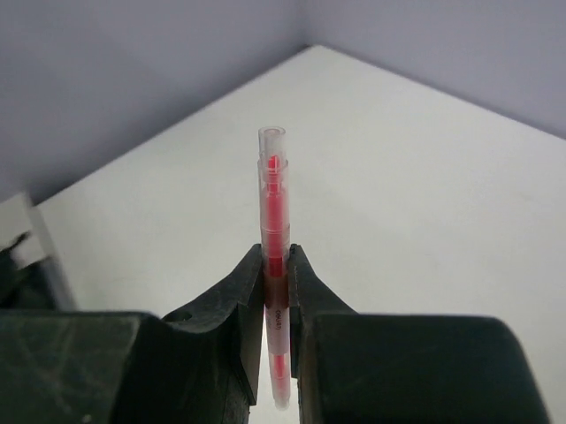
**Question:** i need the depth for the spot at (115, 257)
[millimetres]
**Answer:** 513 mm

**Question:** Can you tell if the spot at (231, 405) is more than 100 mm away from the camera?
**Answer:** No

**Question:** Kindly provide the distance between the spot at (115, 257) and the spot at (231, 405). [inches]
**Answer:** 20.3 in

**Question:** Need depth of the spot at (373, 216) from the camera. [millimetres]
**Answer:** 493 mm

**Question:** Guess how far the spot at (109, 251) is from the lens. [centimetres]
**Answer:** 52.3 cm

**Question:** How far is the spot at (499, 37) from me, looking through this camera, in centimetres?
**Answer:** 53.2 cm

